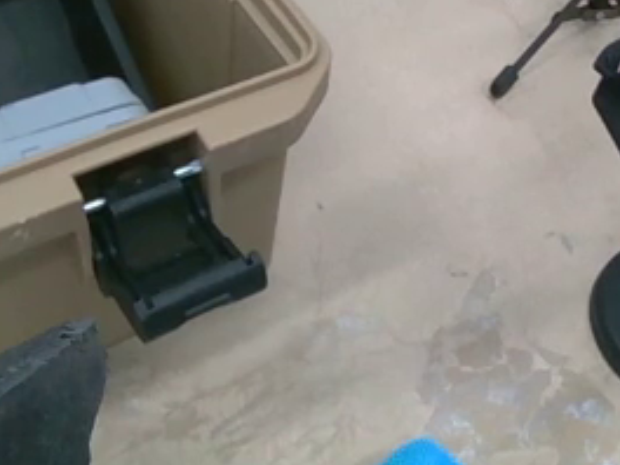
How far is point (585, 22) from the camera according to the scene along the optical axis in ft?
2.303

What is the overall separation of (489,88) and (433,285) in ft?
0.511

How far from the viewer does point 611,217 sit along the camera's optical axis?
0.602 m

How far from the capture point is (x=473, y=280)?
57.0 cm

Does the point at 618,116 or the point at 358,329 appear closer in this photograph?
the point at 618,116

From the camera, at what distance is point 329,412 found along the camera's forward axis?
1.709 feet

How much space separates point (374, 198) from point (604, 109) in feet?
0.722

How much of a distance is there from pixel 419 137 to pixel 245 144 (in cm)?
24.7

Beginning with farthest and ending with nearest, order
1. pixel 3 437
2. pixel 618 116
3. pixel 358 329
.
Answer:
1. pixel 358 329
2. pixel 618 116
3. pixel 3 437

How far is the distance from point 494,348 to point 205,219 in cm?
20.4

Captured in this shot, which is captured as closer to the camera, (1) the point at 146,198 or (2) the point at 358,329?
(1) the point at 146,198

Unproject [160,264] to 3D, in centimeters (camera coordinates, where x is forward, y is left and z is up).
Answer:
(40.8, 5.7, -1.2)

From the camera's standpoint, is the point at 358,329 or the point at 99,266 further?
the point at 358,329

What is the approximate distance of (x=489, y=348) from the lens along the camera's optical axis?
54.6 cm

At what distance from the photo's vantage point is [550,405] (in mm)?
527

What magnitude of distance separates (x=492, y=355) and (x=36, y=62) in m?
0.291

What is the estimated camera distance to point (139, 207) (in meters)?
0.401

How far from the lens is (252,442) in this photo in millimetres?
511

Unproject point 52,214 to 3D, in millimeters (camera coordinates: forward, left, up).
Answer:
(379, 91, 7)

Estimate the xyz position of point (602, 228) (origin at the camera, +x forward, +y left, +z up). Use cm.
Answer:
(59.5, -17.8, 0.2)

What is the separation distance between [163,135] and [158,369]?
17.5cm

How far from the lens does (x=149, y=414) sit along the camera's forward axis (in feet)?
1.694

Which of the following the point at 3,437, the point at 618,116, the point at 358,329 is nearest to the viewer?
the point at 3,437
